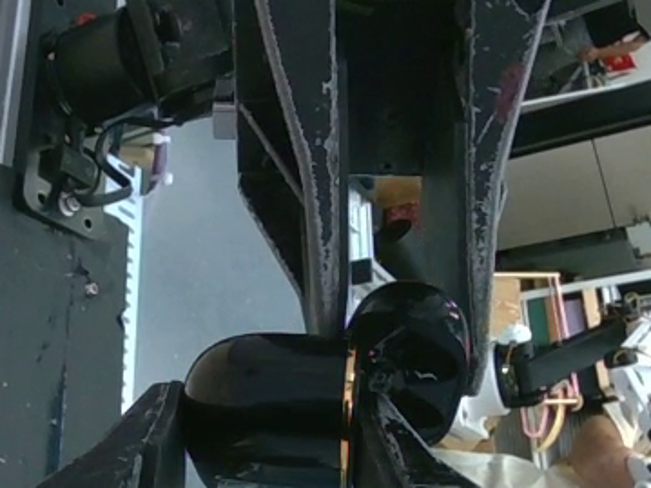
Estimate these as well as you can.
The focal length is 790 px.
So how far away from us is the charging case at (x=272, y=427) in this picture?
approx. 0.123 m
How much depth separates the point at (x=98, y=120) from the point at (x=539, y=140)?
approx. 4.098 m
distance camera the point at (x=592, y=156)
approx. 4.603 m
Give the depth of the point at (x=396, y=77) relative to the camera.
approx. 0.201 m
